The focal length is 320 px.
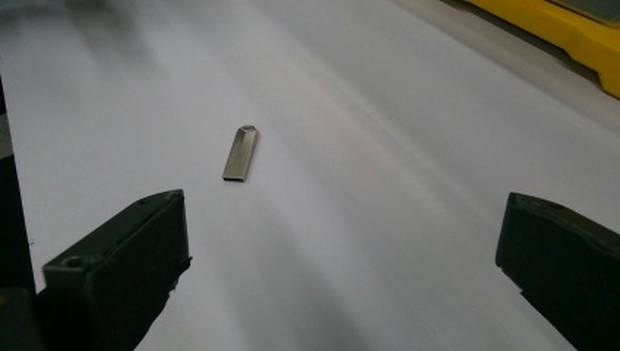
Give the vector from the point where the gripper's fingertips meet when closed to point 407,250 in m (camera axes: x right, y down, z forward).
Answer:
(0.036, 0.028, 0.034)

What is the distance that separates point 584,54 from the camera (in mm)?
185

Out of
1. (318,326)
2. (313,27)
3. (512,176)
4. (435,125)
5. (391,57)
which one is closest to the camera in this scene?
(318,326)

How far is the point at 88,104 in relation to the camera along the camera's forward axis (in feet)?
0.734

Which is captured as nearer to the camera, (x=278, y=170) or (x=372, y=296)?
(x=372, y=296)

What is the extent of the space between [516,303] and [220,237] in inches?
5.30

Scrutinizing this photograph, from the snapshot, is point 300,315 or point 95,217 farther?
point 95,217

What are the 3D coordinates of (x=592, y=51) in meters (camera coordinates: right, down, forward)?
(0.162, -0.071, 0.181)

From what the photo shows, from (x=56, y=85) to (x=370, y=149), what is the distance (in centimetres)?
24.0

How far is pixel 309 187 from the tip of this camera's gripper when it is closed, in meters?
0.058

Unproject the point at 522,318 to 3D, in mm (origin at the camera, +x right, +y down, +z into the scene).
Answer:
(86, 58, 127)

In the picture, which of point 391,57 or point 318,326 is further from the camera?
point 391,57

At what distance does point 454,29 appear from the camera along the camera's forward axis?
0.762 ft

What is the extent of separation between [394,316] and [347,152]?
0.087 m

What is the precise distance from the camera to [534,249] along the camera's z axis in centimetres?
7.6

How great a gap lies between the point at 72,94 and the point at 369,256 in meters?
0.239

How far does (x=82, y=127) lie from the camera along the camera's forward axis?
0.211m

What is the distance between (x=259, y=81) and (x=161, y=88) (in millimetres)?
71

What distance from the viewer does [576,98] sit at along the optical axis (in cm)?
18.7

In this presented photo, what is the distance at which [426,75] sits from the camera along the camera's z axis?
0.209m

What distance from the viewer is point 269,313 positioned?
0.137 m

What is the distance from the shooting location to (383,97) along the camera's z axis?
20.1 centimetres

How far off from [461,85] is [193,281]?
19.2 centimetres

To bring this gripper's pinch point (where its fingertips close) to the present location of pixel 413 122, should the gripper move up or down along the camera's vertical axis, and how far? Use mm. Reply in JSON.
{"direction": "up", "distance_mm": 38}

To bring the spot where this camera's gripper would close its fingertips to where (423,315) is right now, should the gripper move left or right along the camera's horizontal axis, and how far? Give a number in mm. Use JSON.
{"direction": "right", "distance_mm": 38}

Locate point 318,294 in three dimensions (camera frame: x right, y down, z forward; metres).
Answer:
(0.004, 0.052, 0.139)

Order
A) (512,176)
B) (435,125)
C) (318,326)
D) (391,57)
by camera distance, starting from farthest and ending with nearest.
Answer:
(391,57)
(435,125)
(512,176)
(318,326)
